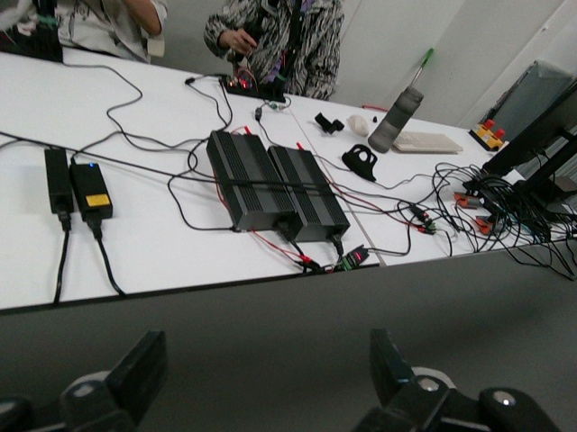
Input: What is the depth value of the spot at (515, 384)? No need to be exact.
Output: 27 inches
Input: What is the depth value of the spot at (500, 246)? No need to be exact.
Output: 42 inches
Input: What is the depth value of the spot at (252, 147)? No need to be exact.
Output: 31 inches
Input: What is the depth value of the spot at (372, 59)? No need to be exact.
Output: 97 inches
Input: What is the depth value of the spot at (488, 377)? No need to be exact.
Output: 27 inches
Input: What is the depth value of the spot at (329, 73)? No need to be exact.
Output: 62 inches
